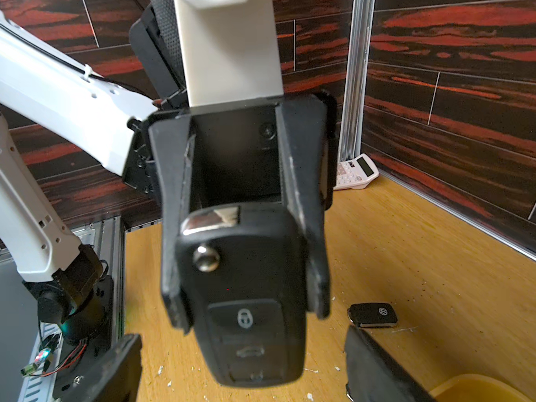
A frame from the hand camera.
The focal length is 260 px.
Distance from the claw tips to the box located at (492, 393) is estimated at 36.2 cm.
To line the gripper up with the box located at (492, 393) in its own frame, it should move 27.1 cm right and 21.6 cm down.
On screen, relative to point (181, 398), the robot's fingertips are higher.
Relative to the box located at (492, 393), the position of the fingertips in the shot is higher.
